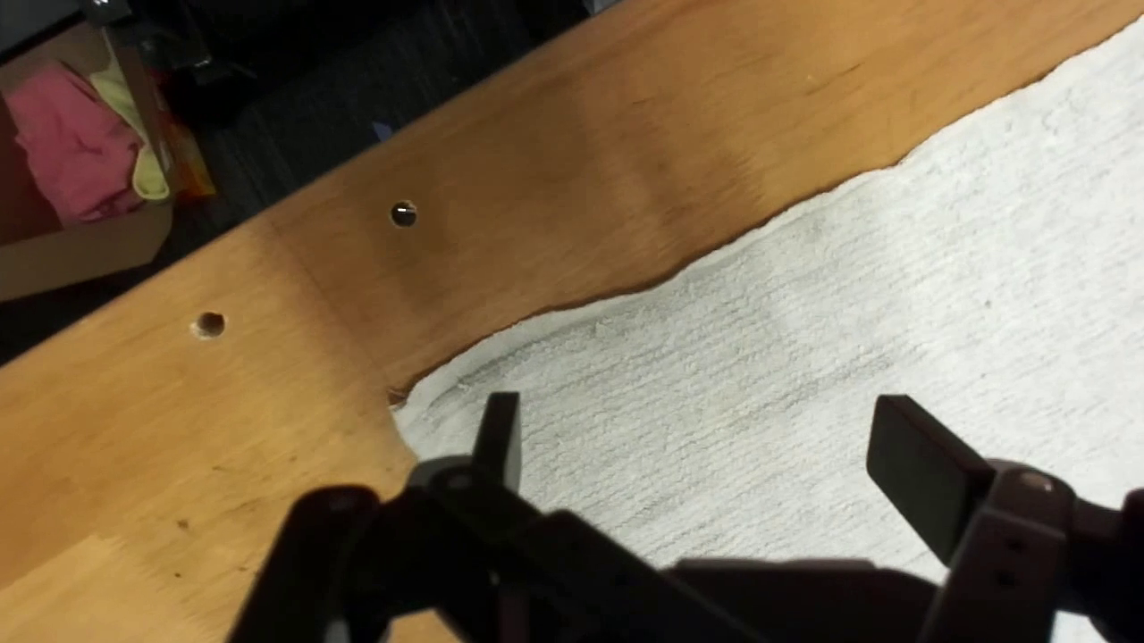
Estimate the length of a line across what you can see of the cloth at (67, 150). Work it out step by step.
Physical size ~ 15.0 cm
Endpoints: (32, 175), (118, 117)
Size in the image = sqrt((118 - 32)**2 + (175 - 117)**2) = 104 px
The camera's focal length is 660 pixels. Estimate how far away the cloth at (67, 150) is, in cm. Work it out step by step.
Depth = focal length * physical size / size in the image = 660 * 15.0 / 104 = 95.2 cm
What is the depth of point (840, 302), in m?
0.289
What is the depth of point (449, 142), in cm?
23.9
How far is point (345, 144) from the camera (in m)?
1.080
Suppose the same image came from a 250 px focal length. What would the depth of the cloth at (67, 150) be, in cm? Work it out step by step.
Depth = focal length * physical size / size in the image = 250 * 15.0 / 104 = 36.1 cm
